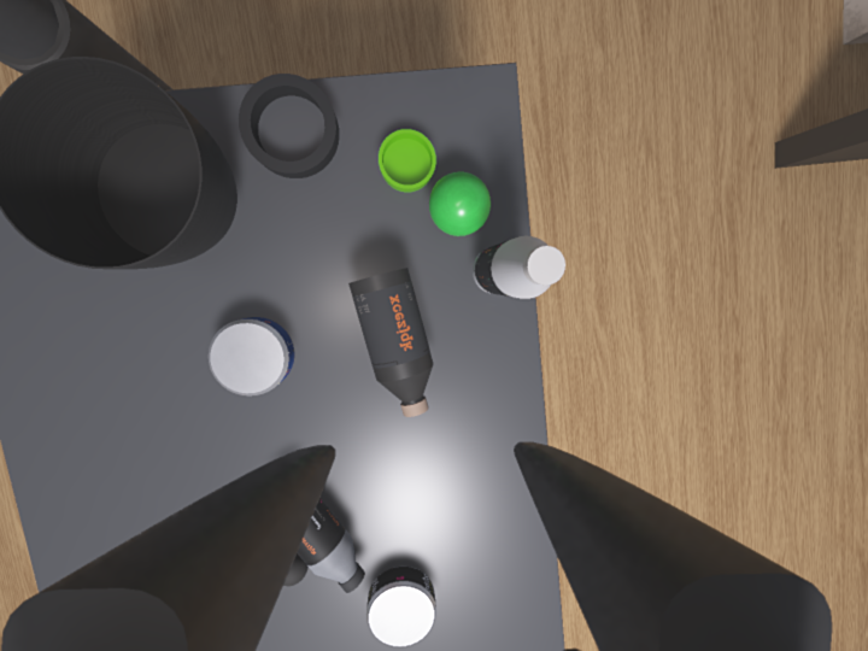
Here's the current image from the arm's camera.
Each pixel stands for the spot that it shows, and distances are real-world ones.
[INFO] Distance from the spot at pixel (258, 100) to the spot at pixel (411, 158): 168 millimeters
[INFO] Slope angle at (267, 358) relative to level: 0 degrees
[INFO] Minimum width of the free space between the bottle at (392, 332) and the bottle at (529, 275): 73 millimeters
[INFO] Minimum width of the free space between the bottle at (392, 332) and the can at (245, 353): 84 millimeters
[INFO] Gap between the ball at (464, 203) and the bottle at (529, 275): 24 millimeters
